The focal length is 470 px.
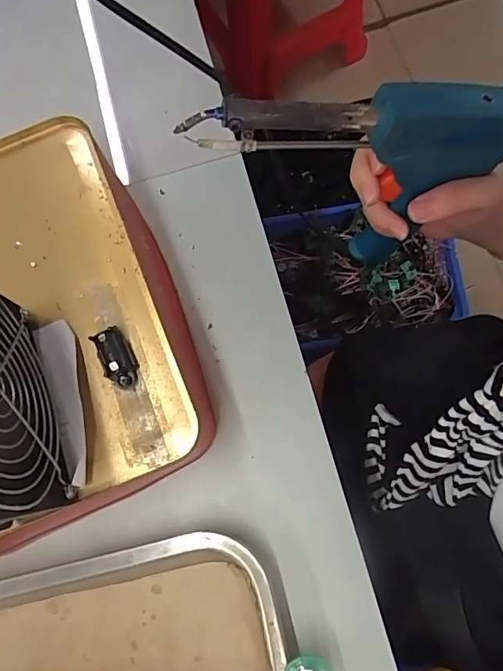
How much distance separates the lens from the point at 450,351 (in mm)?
485

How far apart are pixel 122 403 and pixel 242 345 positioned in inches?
4.02

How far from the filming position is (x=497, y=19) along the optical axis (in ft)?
4.73

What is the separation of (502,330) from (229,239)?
0.32 m

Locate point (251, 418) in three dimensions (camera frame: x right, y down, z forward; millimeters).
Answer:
(0, 57, 320)

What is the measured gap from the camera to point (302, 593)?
29.5 cm

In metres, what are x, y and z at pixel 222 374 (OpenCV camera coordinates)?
(-0.020, 0.028, 0.328)

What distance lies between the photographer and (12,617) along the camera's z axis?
0.971ft

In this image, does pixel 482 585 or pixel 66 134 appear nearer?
pixel 66 134

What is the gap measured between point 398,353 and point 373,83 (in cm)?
120.5

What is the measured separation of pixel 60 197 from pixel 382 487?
0.36 m

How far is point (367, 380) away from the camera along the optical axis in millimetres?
484

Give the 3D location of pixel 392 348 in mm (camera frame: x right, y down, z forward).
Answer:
(153, 14, 507)

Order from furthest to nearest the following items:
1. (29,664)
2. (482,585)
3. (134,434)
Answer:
(482,585)
(29,664)
(134,434)

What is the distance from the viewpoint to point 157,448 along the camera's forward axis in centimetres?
25.7

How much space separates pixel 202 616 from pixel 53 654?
0.10 m

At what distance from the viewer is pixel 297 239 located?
0.84 metres

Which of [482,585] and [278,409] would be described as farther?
[482,585]

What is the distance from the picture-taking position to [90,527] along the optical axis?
11.83 inches

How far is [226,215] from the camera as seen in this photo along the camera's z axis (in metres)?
0.36

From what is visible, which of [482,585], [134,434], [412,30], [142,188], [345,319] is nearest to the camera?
[134,434]

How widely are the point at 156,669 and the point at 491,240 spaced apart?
385mm

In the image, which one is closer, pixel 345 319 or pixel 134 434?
pixel 134 434
